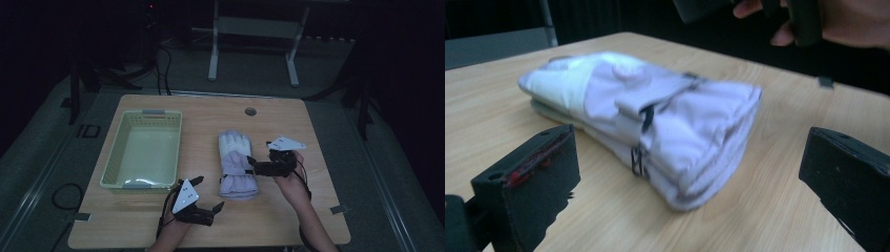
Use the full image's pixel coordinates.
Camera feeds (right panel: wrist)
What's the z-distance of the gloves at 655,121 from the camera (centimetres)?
roughly 18 centimeters
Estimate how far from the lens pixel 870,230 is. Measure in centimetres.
roughly 6 centimeters
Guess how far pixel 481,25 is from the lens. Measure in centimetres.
roughly 122 centimeters
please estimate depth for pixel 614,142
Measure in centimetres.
roughly 21 centimeters
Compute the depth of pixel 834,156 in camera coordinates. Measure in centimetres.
roughly 7 centimeters
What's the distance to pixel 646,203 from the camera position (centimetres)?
roughly 18 centimeters
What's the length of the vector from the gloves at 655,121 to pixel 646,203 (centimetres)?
roughly 6 centimeters
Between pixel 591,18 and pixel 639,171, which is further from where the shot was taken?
pixel 591,18
